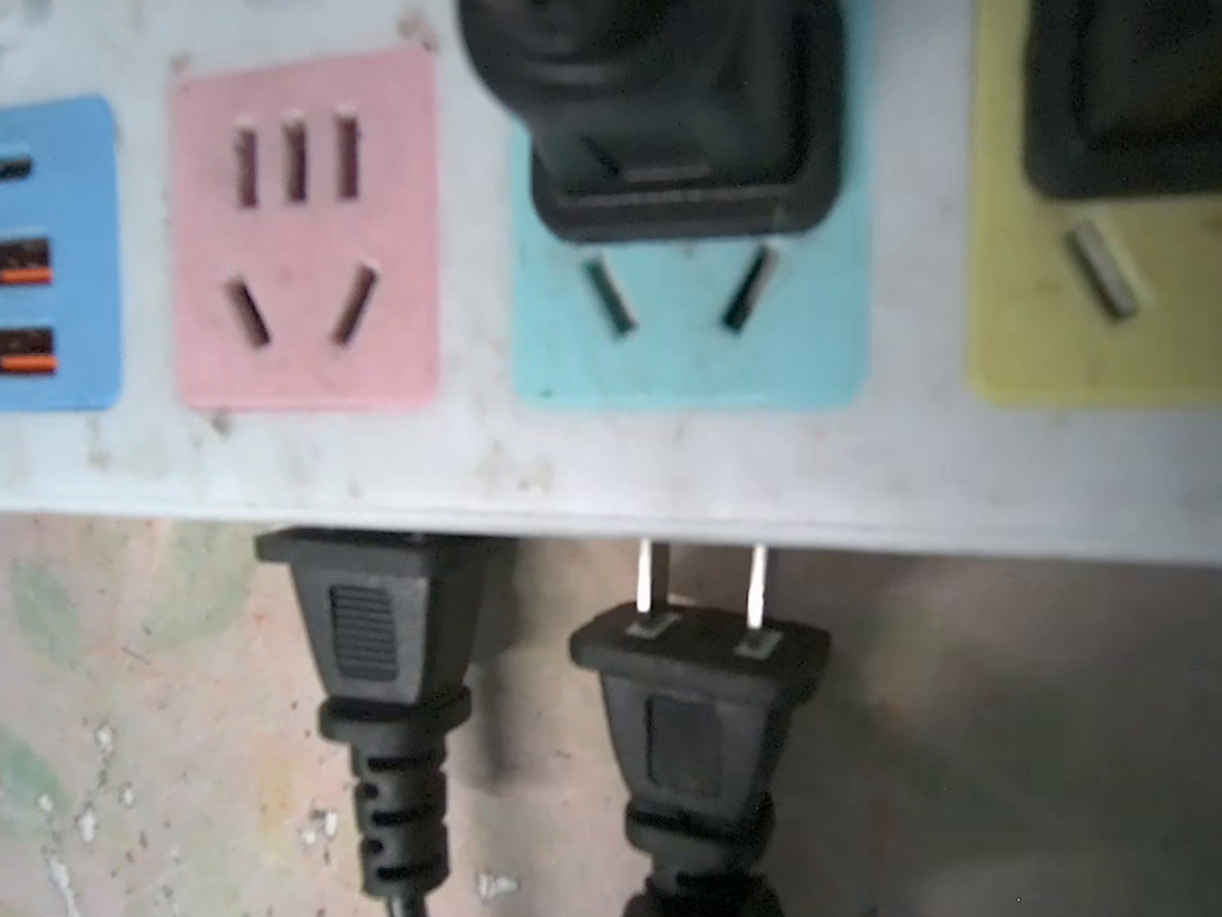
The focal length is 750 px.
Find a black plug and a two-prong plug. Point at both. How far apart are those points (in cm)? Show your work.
Black plug: at (386, 590), depth ≈ 9.1 cm
Two-prong plug: at (706, 674), depth ≈ 8.2 cm
Offset across the image ≈ 3.9 cm
Depth offset = 9.1 - 8.2 = 0.9 cm
Straight-line distance = √(offset across the image² + depth offset²) = √(3.9² + 0.9²) = 4.0 cm
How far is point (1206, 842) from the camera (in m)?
0.09
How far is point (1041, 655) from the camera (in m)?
0.09
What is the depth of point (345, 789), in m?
0.12
